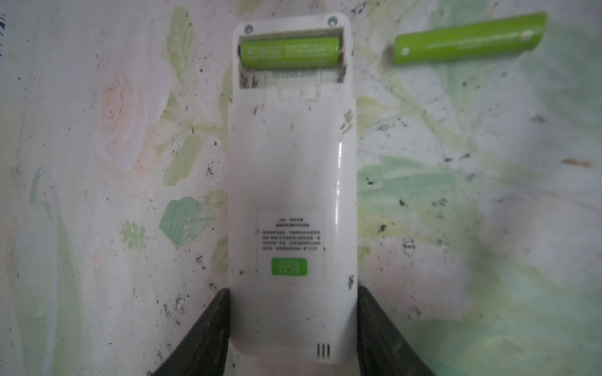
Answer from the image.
Work out how far the light green loose battery @ (469, 38) is from the camera's viewpoint. Report lengths in cm.
Answer: 7.5 centimetres.
Estimate depth: point (393, 303). Report lengths in cm.
Answer: 9.2 centimetres.
Find the real distance, not the image one, between point (541, 337) and the light green loose battery @ (469, 38). Report lengths in cm.
Answer: 10.0 centimetres.
